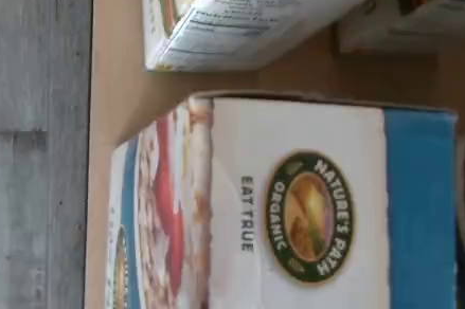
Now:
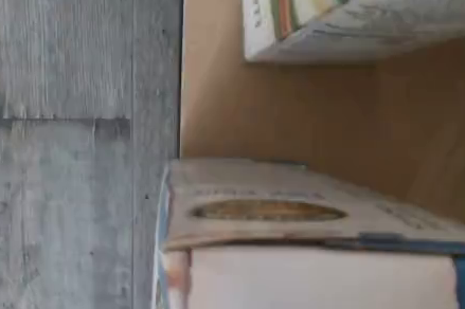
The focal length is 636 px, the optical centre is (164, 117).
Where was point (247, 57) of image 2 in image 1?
[147, 65]
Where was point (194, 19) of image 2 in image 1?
[102, 33]
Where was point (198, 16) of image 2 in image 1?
[105, 31]
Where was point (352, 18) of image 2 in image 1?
[213, 2]
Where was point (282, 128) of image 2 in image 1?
hidden
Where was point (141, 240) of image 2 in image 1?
[55, 244]
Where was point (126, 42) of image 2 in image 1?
[43, 63]
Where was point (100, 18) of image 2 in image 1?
[19, 41]
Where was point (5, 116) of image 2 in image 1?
out of view
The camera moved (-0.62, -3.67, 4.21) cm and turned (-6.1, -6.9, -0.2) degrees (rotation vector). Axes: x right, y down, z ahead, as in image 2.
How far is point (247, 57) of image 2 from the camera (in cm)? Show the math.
In image 1: (147, 65)
Lens distortion: small
Corrected for the turn = (147, 65) rotated by (6.1, 6.9, 0.2) degrees = (224, -4)
Parallax in y = -4 - 57 = -61 px
Pixels from centre = -4 - 117 = -121 px
Depth = (focal length × move down - pixels from centre × move ahead) / parallax = (636 × (-3.67) - (-121) × 4.21) / (-61) = (-2334.12 - (-509.41)) / (-61) = -1824.71 / (-61) = 29.9 cm
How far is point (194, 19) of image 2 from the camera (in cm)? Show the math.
In image 1: (102, 33)
Lens distortion: small
Corrected for the turn = (102, 33) rotated by (6.1, 6.9, 0.2) degrees = (179, -37)
Parallax in y = -37 - 19 = -56 px
Pixels from centre = -37 - 117 = -154 px
Depth = (focal length × move down - pixels from centre × move ahead) / parallax = (636 × (-3.67) - (-154) × 4.21) / (-56) = (-2334.12 - (-648.34)) / (-56) = -1685.78 / (-56) = 30.1 cm
